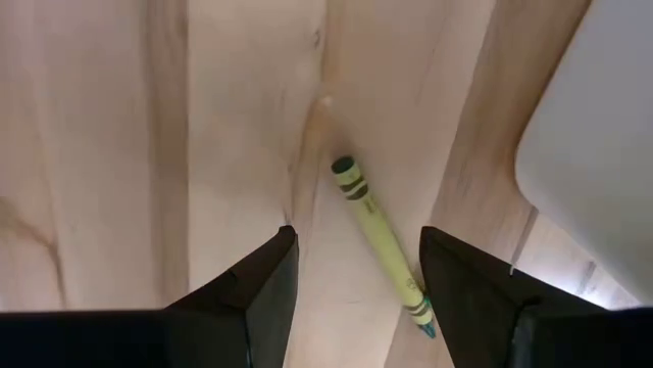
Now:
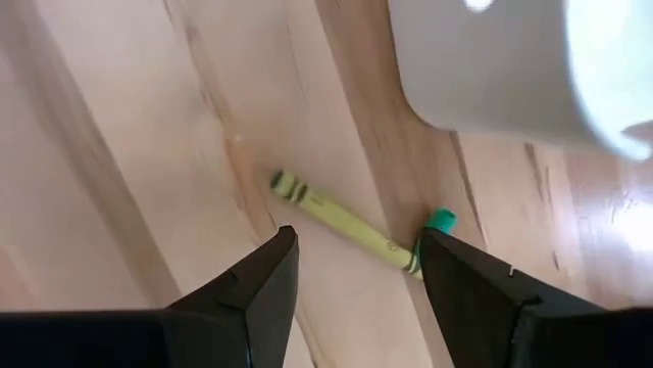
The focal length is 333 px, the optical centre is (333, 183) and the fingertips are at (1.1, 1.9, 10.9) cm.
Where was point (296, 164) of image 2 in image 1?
[367, 162]
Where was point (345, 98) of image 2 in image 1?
[457, 123]
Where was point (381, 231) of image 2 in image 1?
[409, 265]
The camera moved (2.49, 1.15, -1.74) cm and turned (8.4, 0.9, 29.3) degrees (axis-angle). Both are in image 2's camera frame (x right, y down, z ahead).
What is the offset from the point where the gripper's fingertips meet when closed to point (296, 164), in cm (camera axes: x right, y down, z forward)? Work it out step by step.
Same point in image 1: (367, 162)
Lens distortion: small
With the camera's turn undone = (367, 162) rotated by (-8.4, -0.9, -29.3) degrees = (360, 196)
Disparity in x = 360 - 296 = 64 px
Pixels from centre = 360 - 333 = 27 px
Depth = (focal length * move right - pixels from centre * move ahead) / disparity = (333 * 2.49 - 27 * (-1.74)) / 64 = (829.17 - (-46.98)) / 64 = 876.15 / 64 = 13.7 cm
Right of the camera = (x - centre x) * depth / focal length = (296 - 333) * 13.7 / 333 = -1.5 cm
Down from the camera = (y - centre y) * depth / focal length = (164 - 183) * 13.7 / 333 = -0.8 cm
From the fingertips = (right, down, depth) - fingertips = (-1.5, -0.8, 13.7) - (1.1, 1.9, 10.9) = (-2.6, -2.7, 2.8) cm
Between the fingers? no
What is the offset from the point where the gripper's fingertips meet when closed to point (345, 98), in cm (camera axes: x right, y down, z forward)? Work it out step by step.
Same point in image 1: (457, 123)
Lens distortion: small
With the camera's turn undone = (457, 123) rotated by (-8.4, -0.9, -29.3) degrees = (416, 121)
Disparity in x = 416 - 345 = 71 px
Pixels from centre = 416 - 333 = 83 px
Depth = (focal length * move right - pixels from centre * move ahead) / disparity = (333 * 2.49 - 83 * (-1.74)) / 71 = (829.17 - (-144.42)) / 71 = 973.59 / 71 = 13.7 cm
Right of the camera = (x - centre x) * depth / focal length = (345 - 333) * 13.7 / 333 = 0.5 cm
Down from the camera = (y - centre y) * depth / focal length = (98 - 183) * 13.7 / 333 = -3.5 cm
From the fingertips = (right, down, depth) - fingertips = (0.5, -3.5, 13.7) - (1.1, 1.9, 10.9) = (-0.6, -5.4, 2.8) cm
Between the fingers? no
